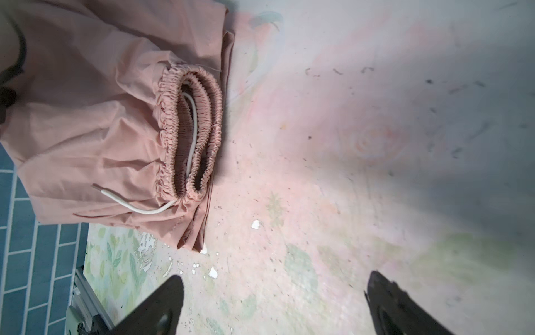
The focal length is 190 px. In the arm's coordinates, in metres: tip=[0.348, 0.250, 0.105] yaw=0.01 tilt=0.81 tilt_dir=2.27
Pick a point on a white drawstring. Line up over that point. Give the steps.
White drawstring: at (136, 209)
Where the gripper would land: (326, 245)
Error right in the image ≈ -0.197 m
Error up in the image ≈ 0.028 m
Image right, in the arm's axes = (cos(yaw), sin(yaw)) = (cos(0.01), sin(0.01)) = (1.000, 0.010)
Image up, in the arm's axes = (-sin(yaw), cos(yaw)) = (-0.010, 1.000)
Move = error right × image right + error up × image up = -0.197 × (1.000, 0.010) + 0.028 × (-0.010, 1.000) = (-0.197, 0.026) m
New position = tip + move = (0.348, 0.250) + (-0.197, 0.026) = (0.151, 0.276) m
Length of the move = √((-0.197)² + 0.026²) = 0.199 m
Lined up before moving (within 0.02 m)? 0.199 ≥ 0.02, so no
